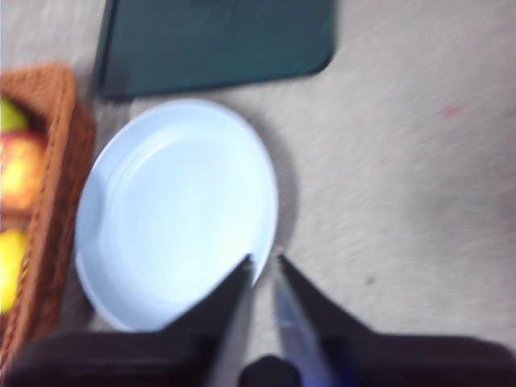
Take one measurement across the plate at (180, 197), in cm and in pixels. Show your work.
True size ≈ 19.0 cm
Edge pixels: (75, 258), (270, 161)
Apparent size = sqrt((270 - 75)^2 + (258 - 161)^2) = 218 px
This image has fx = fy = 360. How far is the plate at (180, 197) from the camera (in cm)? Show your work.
Depth = focal length * true size / apparent size = 360 * 19.0 / 218 = 31.4 cm
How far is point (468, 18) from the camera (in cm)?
27.0
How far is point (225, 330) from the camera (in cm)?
8.0
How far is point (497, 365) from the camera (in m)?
0.053
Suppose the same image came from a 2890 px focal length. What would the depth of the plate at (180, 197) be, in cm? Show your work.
Depth = focal length * true size / apparent size = 2890 * 19.0 / 218 = 251.9 cm
